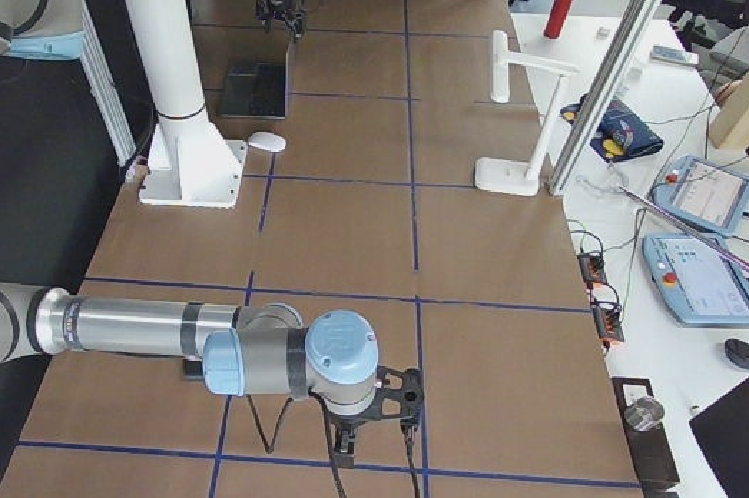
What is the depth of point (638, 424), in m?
1.085
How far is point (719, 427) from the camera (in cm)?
94.7
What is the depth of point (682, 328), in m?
1.313
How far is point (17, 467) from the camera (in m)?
1.010
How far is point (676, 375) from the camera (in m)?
1.244
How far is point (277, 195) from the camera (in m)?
1.440
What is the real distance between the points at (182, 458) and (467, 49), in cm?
167.6
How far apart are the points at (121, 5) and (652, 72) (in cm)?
189.8
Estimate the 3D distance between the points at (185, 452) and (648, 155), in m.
1.666
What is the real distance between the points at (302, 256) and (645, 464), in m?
0.857
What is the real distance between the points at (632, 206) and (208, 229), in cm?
122.8
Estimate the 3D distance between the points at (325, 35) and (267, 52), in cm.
24.3
